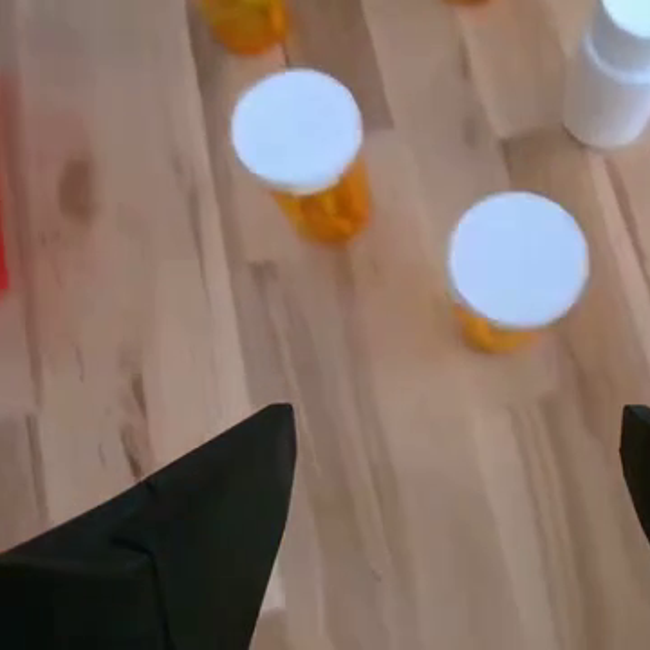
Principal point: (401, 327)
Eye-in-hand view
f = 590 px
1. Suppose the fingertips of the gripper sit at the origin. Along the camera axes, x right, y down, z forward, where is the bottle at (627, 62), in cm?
(6.8, -11.4, 9.9)
